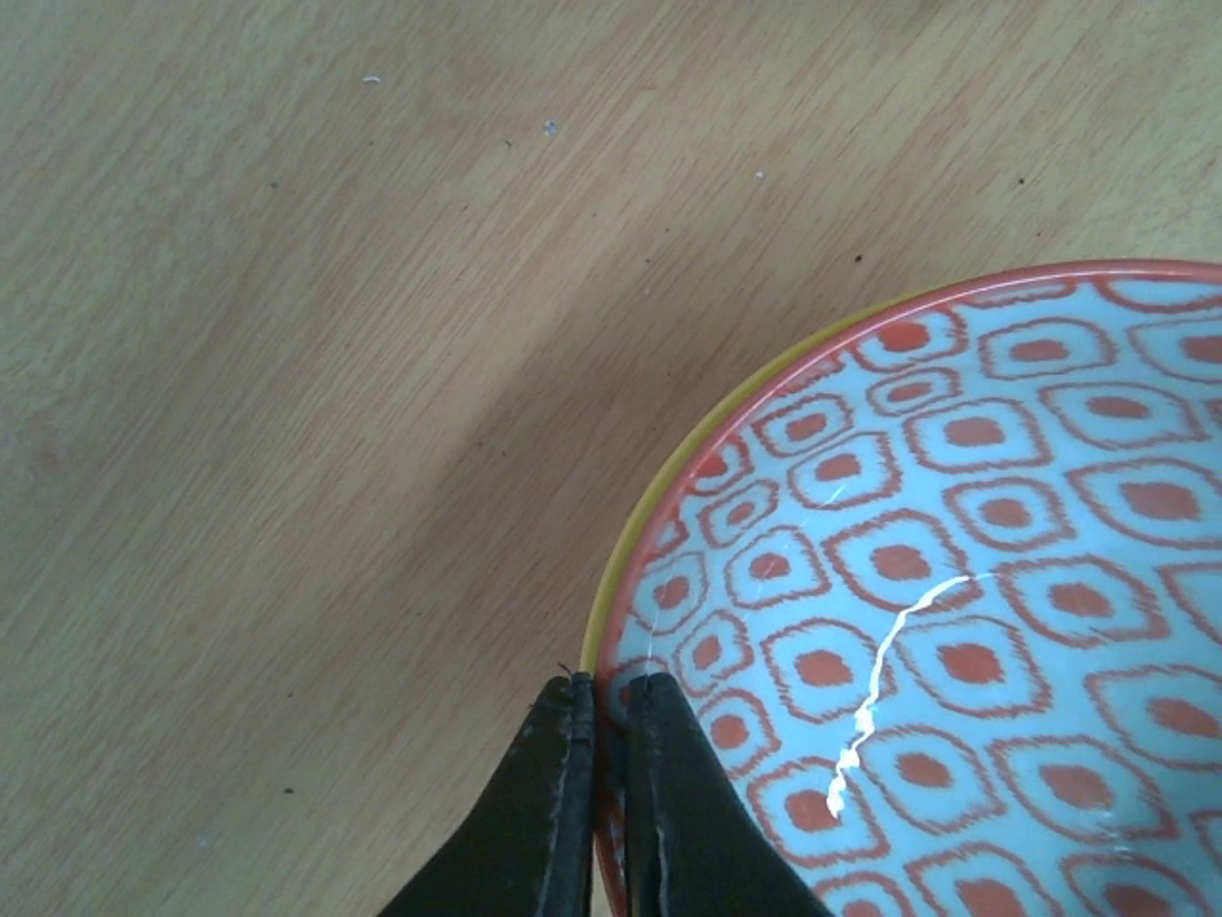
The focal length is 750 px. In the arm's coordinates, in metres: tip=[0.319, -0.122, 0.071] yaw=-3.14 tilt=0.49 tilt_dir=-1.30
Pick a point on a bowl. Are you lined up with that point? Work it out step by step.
Bowl: pixel (919, 572)
Spot straight below the gripper: (610, 717)
Offset right in the picture ≈ 0.047 m
Offset up in the picture ≈ 0.015 m
Picture right, in the arm's axes = (cos(yaw), sin(yaw)) = (cos(-3.14), sin(-3.14)) = (-1.000, -0.002)
Picture up, in the arm's axes = (-sin(yaw), cos(yaw)) = (0.002, -1.000)
Move = offset right × picture right + offset up × picture up = 0.047 × (-1.000, -0.002) + 0.015 × (0.002, -1.000) = (-0.047, -0.015) m
Goal = tip + move = (0.319, -0.122) + (-0.047, -0.015) = (0.272, -0.137) m
Distance to move = √((-0.047)² + (-0.015)²) = 0.049 m
Lined up (within 0.02 m)? 0.049 ≥ 0.02, so no
